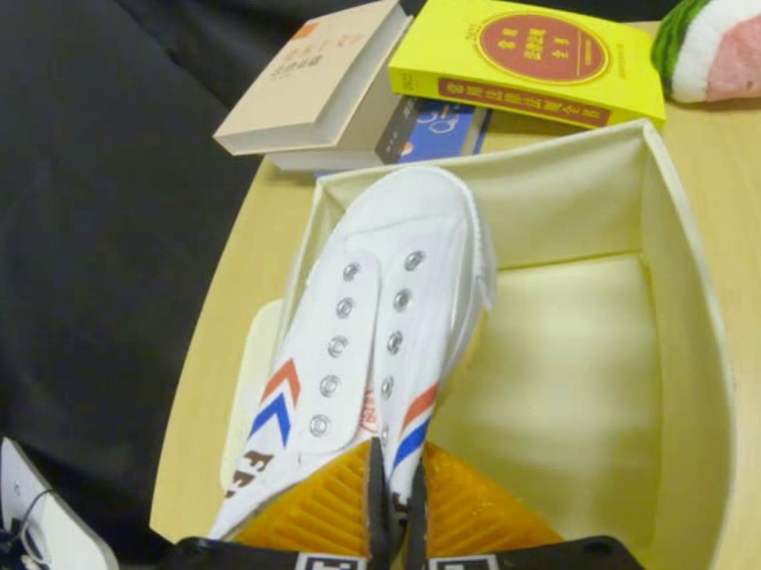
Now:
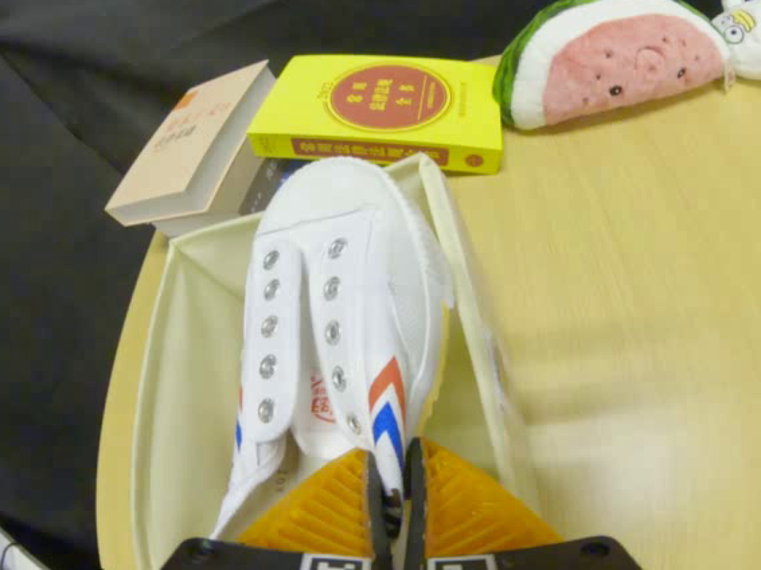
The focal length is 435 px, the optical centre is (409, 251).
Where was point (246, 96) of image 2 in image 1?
[380, 30]
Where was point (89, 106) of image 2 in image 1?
[193, 35]
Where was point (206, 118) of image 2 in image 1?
[333, 49]
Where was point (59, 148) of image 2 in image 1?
[157, 77]
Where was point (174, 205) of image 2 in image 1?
[297, 136]
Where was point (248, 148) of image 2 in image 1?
[382, 84]
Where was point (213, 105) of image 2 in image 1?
[340, 37]
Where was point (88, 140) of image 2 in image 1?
[190, 68]
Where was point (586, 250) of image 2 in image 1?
[741, 240]
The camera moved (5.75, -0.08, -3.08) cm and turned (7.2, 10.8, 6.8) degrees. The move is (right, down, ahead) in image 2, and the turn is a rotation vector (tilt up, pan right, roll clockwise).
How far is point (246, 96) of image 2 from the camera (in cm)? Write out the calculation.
In image 1: (380, 30)
Lens distortion: too large to triangulate
Estimated depth ~ 47.9 cm
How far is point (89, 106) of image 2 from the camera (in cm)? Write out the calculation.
In image 1: (193, 35)
Lens distortion: too large to triangulate
Estimated depth ~ 63.8 cm
